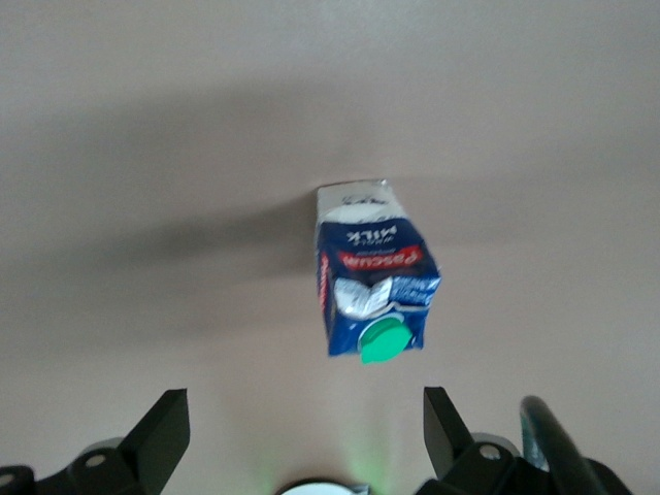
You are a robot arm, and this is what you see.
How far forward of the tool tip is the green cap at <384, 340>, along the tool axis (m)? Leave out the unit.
0.081
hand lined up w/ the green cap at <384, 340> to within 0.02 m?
no
